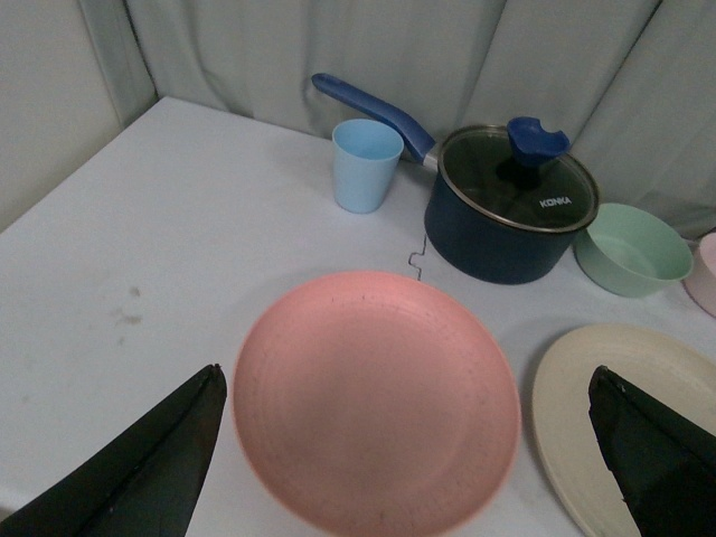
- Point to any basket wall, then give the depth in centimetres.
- can't see any basket wall
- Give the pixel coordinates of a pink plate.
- column 376, row 398
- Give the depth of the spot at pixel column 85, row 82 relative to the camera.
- 48.6 cm
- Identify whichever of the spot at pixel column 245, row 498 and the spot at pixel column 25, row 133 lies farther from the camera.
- the spot at pixel column 25, row 133
